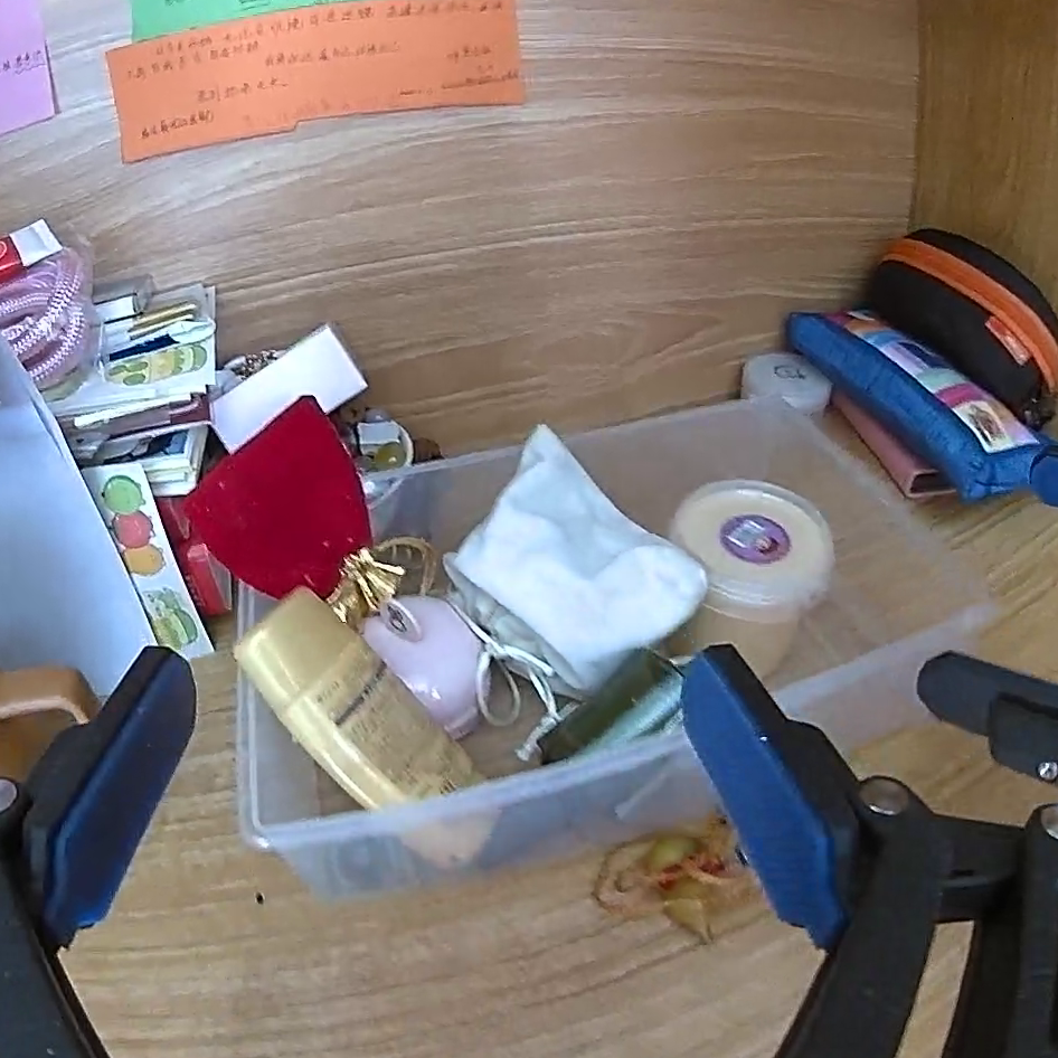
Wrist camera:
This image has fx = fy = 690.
Which half of a mirrored copy of this photo contains the red pouch seen at (x=283, y=508), right or left? right
To keep the part of the yellow lidded tub seen at (x=749, y=553) in the shot while discarding one half, left or right, which half goes? left
Hauling the red pouch seen at (x=283, y=508) over to the black-and-orange pouch seen at (x=976, y=317), which side of the red pouch seen at (x=283, y=508) is the trailing side, right or left? left
